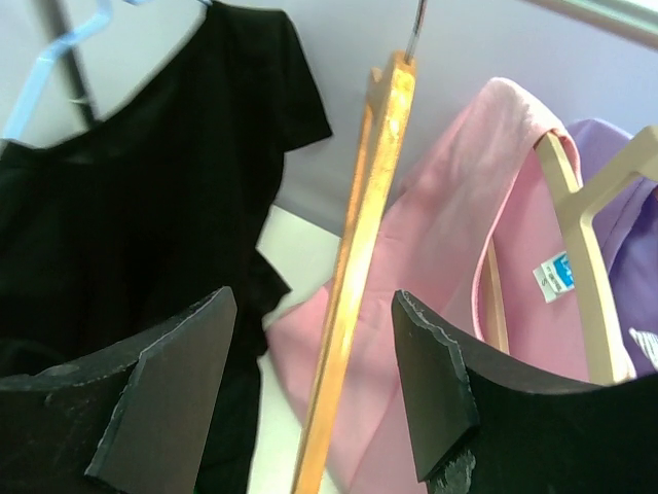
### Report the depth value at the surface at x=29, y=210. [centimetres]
25.1cm

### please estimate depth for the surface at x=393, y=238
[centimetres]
49.7cm

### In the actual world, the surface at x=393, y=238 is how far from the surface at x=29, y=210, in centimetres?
36.3cm

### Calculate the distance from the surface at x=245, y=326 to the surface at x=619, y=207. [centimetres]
41.7cm

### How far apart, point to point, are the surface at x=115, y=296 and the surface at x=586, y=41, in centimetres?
47.3cm

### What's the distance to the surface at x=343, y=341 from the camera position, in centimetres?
18.6cm

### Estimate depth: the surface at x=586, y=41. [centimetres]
34.5cm

